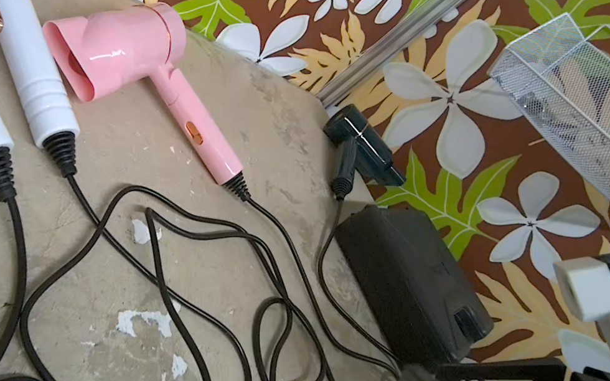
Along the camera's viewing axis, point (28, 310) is 8.4 in out.
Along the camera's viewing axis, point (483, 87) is 32.4 in out.
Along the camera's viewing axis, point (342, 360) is 18.6 in out.
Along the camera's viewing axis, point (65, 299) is 9.6 in out.
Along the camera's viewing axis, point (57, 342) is 9.0 in out.
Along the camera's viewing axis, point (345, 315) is 20.3 in out.
